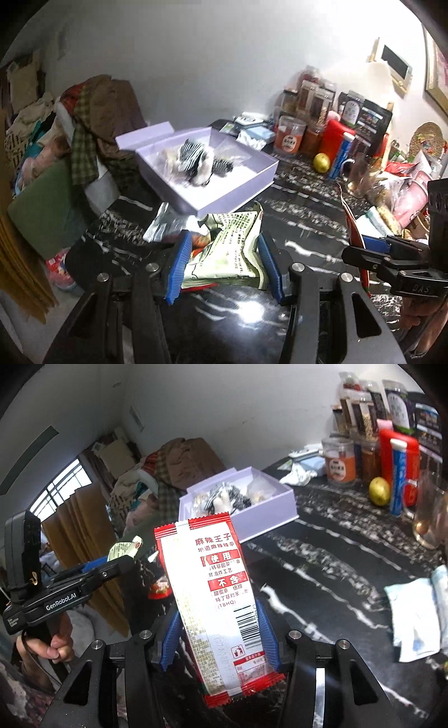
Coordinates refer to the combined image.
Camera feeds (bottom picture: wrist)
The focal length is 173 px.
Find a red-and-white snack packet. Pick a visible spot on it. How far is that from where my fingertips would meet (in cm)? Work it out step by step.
Where the fingertips would meet: at (222, 602), depth: about 12.9 cm
Red-and-white snack packet: at (213, 596), depth: about 10.8 cm
Ahead = object depth - fingertip depth = 10.8 - 12.9 = -2.1 cm
Right of the fingertips: about -0.6 cm
Down from the fingertips: about -1.0 cm
Straight-line distance = sqrt(ahead^2 + right^2 + down^2) = sqrt((-2.1)^2 + (-0.6)^2 + (-1.0)^2) = 2.4 cm
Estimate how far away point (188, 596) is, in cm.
10.6
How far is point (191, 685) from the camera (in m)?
0.164
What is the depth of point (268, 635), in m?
0.084
